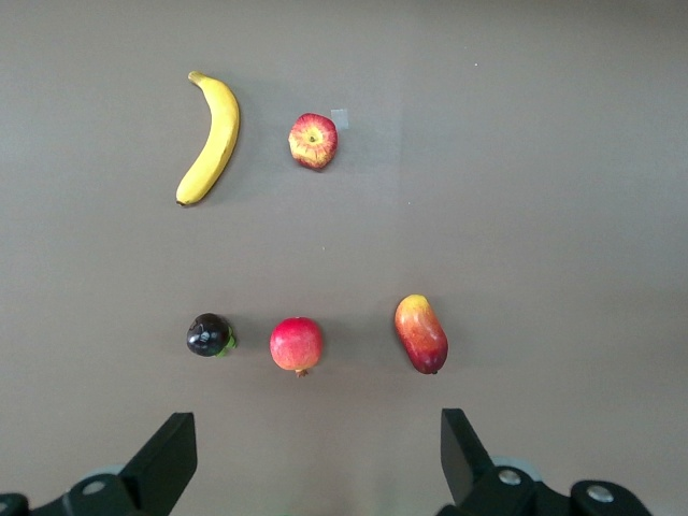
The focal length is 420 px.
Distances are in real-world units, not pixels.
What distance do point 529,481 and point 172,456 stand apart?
10.4 centimetres

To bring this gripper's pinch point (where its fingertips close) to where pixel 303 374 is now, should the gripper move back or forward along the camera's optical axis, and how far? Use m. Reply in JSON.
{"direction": "forward", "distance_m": 0.471}

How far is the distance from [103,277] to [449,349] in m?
0.547

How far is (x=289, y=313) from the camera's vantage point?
2.113ft

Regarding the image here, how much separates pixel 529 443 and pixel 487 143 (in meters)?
0.484

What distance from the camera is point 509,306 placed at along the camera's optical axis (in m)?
0.647

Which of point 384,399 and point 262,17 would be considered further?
point 384,399

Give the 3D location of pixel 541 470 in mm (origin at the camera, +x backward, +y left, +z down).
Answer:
(-681, -320, 343)

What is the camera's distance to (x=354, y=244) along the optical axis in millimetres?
633

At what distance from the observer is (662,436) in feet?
2.223

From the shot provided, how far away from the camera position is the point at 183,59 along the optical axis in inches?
23.53

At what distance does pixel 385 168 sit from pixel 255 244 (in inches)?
8.92

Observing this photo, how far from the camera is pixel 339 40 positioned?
0.597 metres

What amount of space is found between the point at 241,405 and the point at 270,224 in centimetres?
29.3

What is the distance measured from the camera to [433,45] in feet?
1.968

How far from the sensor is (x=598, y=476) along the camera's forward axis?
0.684 meters

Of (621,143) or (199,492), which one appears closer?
(621,143)

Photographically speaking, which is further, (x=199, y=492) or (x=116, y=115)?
(x=199, y=492)

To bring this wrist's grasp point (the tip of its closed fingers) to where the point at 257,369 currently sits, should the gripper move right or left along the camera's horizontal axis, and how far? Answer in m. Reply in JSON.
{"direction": "left", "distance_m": 0.131}

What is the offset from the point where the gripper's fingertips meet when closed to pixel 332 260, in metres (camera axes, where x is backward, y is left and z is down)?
(-0.471, 0.012, -0.065)

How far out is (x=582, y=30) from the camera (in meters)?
0.599

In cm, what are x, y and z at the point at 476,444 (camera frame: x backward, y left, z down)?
(-12.4, -3.9, 5.5)

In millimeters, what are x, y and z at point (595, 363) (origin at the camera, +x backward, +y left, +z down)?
(-661, -396, 162)

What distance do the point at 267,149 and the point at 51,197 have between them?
1.090 feet

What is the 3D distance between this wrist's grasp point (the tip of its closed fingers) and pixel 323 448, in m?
0.562
